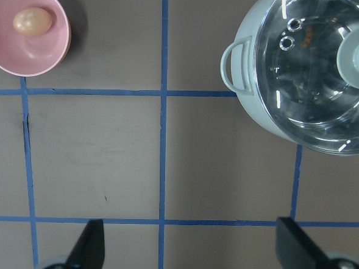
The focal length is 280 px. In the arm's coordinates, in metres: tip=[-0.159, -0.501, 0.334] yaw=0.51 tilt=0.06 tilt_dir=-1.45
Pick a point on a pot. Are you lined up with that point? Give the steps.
Pot: at (242, 68)
Spot straight below the gripper: (176, 126)
Gap right in the image ≈ 0.082 m
Gap up in the image ≈ 0.094 m
Image right, in the arm's axes = (cos(yaw), sin(yaw)) = (cos(0.51), sin(0.51)) = (0.873, 0.488)
Image up, in the arm's axes = (-sin(yaw), cos(yaw)) = (-0.488, 0.873)
Move = gap right × image right + gap up × image up = 0.082 × (0.873, 0.488) + 0.094 × (-0.488, 0.873) = (0.026, 0.122) m
New position = tip + move = (-0.159, -0.501) + (0.026, 0.122) = (-0.133, -0.379) m
Distance to move = √(0.026² + 0.122²) = 0.125 m
Lined up (within 0.02 m)? 0.125 ≥ 0.02, so no
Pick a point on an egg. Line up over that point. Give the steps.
Egg: at (32, 20)
Spot straight below the gripper: (176, 126)
Gap right in the image ≈ -0.224 m
Gap up in the image ≈ 0.173 m
Image right, in the arm's axes = (cos(yaw), sin(yaw)) = (cos(0.51), sin(0.51)) = (0.873, 0.488)
Image up, in the arm's axes = (-sin(yaw), cos(yaw)) = (-0.488, 0.873)
Move = gap right × image right + gap up × image up = -0.224 × (0.873, 0.488) + 0.173 × (-0.488, 0.873) = (-0.280, 0.042) m
New position = tip + move = (-0.159, -0.501) + (-0.280, 0.042) = (-0.439, -0.459) m
Distance to move = √((-0.280)² + 0.042²) = 0.283 m
Lined up before the move (within 0.02 m)? 0.283 ≥ 0.02, so no
